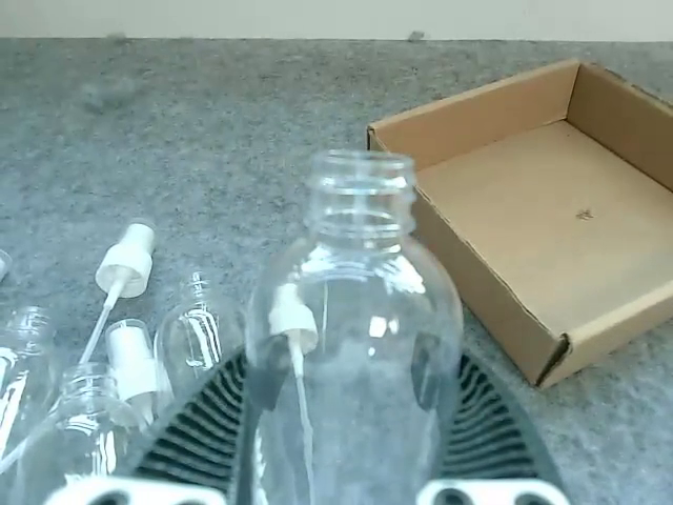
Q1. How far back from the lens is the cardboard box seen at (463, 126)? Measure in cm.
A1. about 28.0 cm

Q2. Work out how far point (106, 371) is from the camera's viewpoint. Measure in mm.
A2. about 197 mm

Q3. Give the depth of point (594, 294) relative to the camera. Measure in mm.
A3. about 228 mm

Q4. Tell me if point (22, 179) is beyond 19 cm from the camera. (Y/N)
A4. Y

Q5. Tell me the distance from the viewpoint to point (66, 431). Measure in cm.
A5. about 16.1 cm

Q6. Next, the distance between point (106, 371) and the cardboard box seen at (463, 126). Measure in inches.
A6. about 8.8 in

